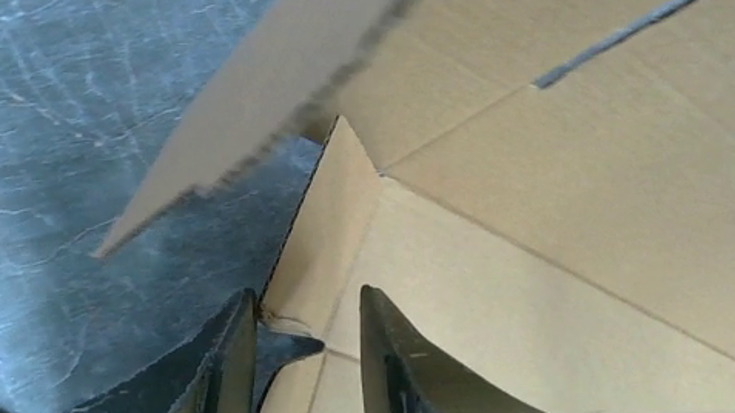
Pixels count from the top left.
**Tell me whether the jaws would still fall short of the box at <557, 171> once pushed 6 centimetres along their axis. True or false?**
False

**Please report the left/right offset of the box at <557, 171> from the gripper. I need it in centimeters. Digits only. Positive means right.**
+7.5

